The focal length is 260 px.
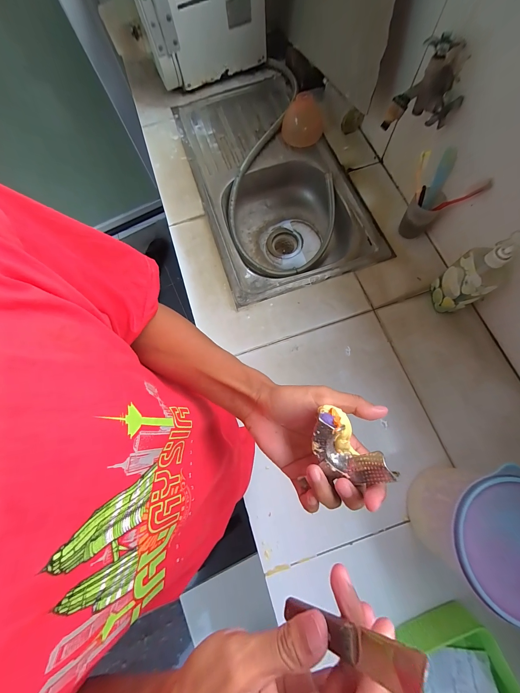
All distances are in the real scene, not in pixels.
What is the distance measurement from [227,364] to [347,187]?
2.148 ft

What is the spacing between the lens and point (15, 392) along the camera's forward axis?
0.136 meters

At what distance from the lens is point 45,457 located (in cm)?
14.0

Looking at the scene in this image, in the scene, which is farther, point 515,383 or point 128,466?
point 515,383

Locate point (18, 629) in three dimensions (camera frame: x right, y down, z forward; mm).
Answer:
(-118, 138, 125)

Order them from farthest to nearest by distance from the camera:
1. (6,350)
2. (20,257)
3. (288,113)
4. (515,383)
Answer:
1. (288,113)
2. (515,383)
3. (20,257)
4. (6,350)

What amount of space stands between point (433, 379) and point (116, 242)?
597 millimetres

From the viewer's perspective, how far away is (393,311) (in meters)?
0.581

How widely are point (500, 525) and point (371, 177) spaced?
2.532 ft

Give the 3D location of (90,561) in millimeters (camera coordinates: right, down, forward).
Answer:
(-106, 135, 161)

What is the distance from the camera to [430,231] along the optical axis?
0.620m

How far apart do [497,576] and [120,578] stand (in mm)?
436

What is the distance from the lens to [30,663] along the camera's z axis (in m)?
0.133

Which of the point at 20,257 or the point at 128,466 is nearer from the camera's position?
the point at 20,257

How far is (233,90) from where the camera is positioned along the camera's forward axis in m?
0.806

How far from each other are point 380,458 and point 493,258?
1.510ft

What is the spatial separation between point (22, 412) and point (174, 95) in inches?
42.05

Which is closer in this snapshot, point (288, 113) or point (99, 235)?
point (99, 235)

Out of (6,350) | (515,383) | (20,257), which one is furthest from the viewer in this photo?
(515,383)

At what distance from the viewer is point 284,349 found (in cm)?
56.8

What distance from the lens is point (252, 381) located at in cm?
27.1

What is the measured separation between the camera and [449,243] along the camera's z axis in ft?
1.993

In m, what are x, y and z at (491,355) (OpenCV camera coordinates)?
(0.494, 0.020, 0.548)
